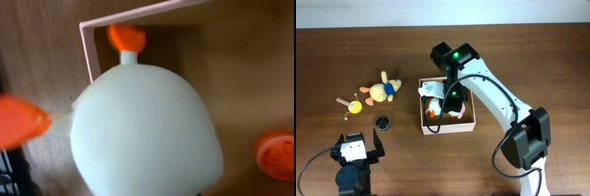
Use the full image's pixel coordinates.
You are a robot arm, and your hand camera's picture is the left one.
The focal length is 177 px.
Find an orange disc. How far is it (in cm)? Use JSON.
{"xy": [286, 158], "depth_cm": 18.0}
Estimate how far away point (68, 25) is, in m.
0.231
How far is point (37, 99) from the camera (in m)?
0.272
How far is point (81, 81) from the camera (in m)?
0.246
